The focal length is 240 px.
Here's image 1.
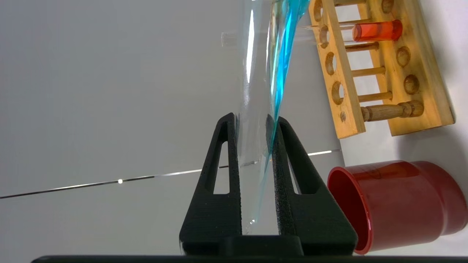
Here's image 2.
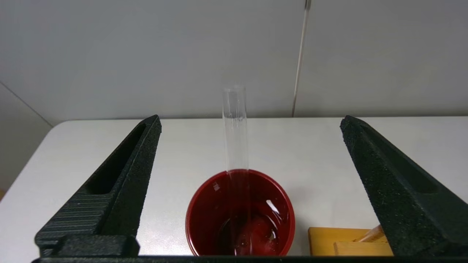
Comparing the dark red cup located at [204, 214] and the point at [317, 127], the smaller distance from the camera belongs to the dark red cup located at [204, 214].
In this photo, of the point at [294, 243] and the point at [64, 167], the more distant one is the point at [64, 167].
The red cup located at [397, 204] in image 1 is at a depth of 20 cm.
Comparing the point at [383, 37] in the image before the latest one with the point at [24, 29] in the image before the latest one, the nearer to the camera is the point at [383, 37] in the image before the latest one.
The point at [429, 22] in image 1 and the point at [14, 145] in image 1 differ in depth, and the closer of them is the point at [429, 22] in image 1.
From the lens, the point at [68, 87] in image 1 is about 45 cm away.
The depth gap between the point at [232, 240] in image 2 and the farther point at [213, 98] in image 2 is 9 cm.
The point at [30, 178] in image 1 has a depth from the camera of 43 cm.
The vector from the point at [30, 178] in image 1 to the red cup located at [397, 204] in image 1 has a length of 56 cm.
